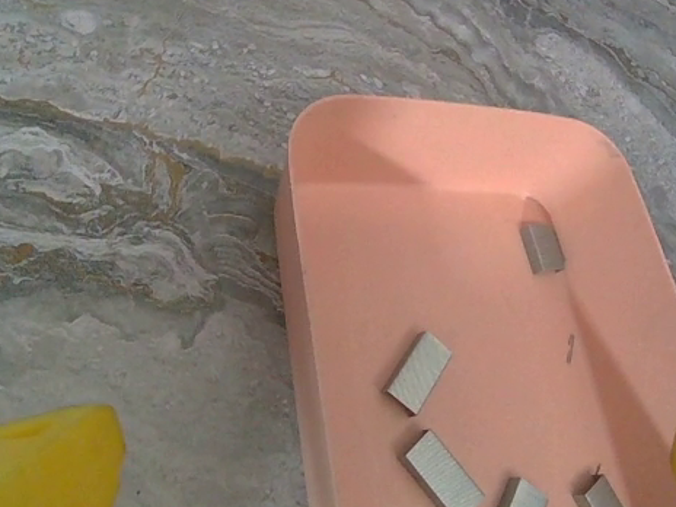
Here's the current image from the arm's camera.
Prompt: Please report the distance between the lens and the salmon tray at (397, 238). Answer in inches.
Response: 8.1 in

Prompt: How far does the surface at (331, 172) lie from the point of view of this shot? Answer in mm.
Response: 198 mm

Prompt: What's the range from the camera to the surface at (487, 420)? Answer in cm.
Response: 19.2 cm

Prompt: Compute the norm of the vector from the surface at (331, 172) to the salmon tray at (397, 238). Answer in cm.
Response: 3.3 cm

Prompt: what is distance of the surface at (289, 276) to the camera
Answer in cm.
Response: 16.6 cm

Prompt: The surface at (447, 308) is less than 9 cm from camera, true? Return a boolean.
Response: False

